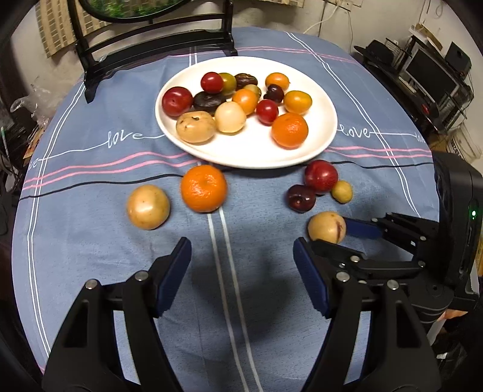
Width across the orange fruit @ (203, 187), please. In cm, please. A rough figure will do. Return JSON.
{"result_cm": 4}

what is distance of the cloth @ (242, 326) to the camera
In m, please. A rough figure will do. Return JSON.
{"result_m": 0.14}

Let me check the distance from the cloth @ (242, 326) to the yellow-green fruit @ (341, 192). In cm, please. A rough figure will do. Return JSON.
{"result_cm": 18}

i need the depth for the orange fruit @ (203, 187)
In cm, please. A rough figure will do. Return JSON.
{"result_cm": 16}

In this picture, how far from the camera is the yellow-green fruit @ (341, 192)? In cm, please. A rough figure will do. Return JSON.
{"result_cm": 19}

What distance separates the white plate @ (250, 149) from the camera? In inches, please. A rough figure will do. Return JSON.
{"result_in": 9}

